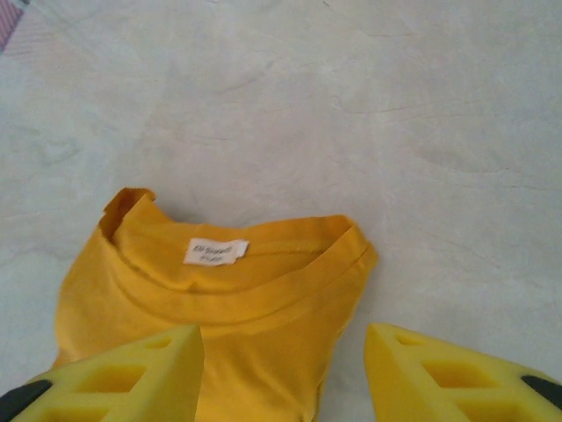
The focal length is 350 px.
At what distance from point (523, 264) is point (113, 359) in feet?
0.654

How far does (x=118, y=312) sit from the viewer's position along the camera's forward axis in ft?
0.711

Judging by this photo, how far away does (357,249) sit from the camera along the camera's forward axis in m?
0.194

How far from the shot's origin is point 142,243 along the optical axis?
0.227 meters

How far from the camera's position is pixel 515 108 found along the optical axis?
207 mm

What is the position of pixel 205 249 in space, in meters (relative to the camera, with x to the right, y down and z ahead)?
(-0.044, 0.023, 0.213)

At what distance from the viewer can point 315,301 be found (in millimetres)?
184

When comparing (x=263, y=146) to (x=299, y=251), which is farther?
(x=263, y=146)

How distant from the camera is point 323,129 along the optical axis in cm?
26.0

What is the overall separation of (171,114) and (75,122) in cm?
15.2

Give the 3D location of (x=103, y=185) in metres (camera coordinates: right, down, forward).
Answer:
(-0.177, -0.028, 0.350)

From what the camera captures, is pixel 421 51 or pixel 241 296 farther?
pixel 421 51

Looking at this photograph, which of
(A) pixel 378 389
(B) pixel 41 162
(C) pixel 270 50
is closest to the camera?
(A) pixel 378 389

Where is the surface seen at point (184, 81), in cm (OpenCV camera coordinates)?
(-9.2, -13.1, 34.5)

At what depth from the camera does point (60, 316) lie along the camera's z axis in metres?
0.249

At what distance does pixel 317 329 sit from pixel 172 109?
25.9 cm

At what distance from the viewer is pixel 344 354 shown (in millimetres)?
206

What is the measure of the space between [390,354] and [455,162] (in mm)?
172

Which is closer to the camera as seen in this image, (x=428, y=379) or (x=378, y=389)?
(x=428, y=379)

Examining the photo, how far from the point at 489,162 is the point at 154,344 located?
0.208 meters

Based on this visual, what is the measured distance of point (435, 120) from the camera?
22.6cm

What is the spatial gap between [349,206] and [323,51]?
0.451ft

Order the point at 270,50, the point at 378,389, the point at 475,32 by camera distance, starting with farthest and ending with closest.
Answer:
the point at 270,50 → the point at 475,32 → the point at 378,389
